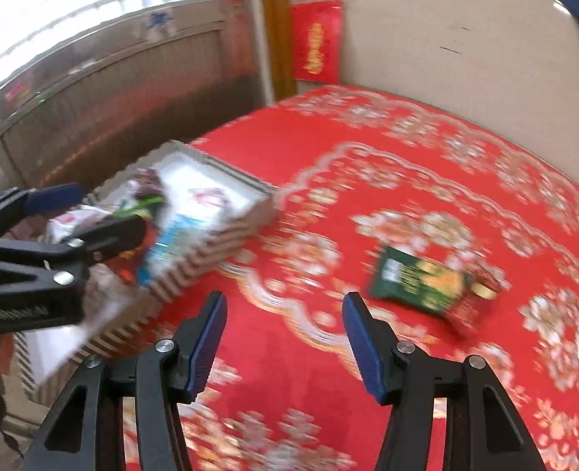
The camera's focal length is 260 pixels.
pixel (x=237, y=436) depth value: 132 millimeters
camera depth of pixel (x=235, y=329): 189 millimeters
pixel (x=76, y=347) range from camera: 137 millimeters
